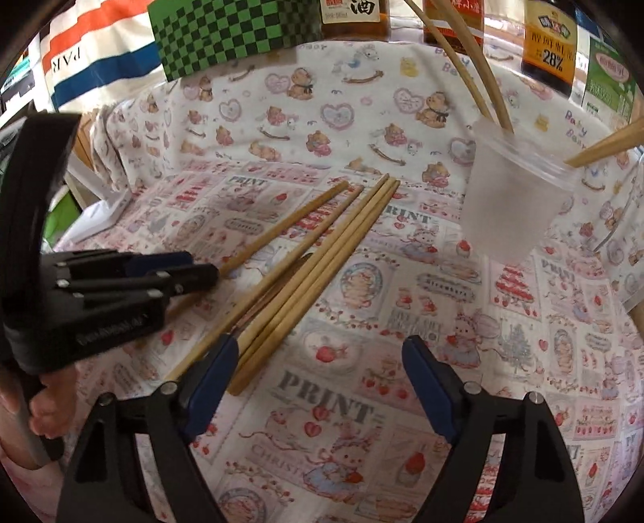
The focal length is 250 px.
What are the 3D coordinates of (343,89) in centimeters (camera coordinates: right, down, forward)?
(2.2, -17.2, 18.6)

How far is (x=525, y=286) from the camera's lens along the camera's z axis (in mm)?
149

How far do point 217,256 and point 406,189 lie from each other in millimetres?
191

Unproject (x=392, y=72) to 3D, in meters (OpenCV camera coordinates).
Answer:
(0.063, -0.174, 0.155)

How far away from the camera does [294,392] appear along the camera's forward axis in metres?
0.124

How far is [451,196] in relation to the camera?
0.220 metres

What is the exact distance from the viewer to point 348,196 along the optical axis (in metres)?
0.225

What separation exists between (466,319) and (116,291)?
0.662 ft

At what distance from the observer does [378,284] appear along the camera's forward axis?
164 mm

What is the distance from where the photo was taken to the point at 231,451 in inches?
4.01

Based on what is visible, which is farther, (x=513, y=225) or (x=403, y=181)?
(x=403, y=181)

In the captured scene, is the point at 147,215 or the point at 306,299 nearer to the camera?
the point at 306,299

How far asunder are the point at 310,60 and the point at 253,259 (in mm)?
195

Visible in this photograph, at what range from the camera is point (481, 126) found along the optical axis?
4.66 inches

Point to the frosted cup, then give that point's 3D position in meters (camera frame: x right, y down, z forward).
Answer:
[507,209], at (0.130, -0.043, 0.131)

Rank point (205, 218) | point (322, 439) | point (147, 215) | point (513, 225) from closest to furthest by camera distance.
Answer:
point (322, 439) → point (513, 225) → point (205, 218) → point (147, 215)

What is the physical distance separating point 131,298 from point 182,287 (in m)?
0.050

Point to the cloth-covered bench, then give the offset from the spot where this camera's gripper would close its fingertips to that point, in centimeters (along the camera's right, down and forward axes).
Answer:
(396, 429), offset (3.9, 4.6, -2.3)

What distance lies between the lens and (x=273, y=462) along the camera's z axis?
0.099 m
